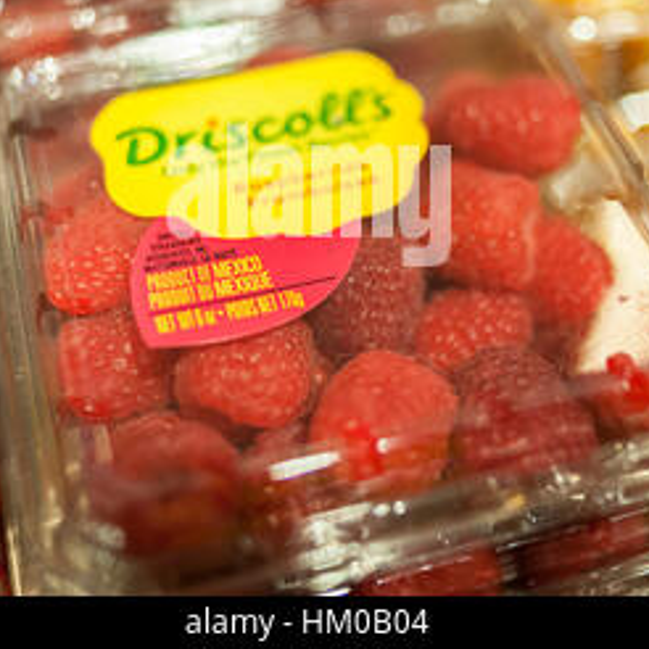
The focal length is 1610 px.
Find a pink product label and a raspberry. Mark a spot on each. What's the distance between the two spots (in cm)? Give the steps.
Pink product label: at (230, 283), depth ≈ 27.2 cm
Raspberry: at (386, 423), depth ≈ 25.4 cm
Offset across the image ≈ 3.3 cm
Depth offset = 27.2 - 25.4 = 1.8 cm
Straight-line distance = √(offset across the image² + depth offset²) = √(3.3² + 1.8²) = 3.8 cm
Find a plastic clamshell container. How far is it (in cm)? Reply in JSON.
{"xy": [304, 465], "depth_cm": 25.3}
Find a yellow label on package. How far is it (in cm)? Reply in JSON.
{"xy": [267, 149], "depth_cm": 29.4}
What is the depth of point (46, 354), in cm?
26.9
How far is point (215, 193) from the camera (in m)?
0.287
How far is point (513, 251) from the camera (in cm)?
27.4
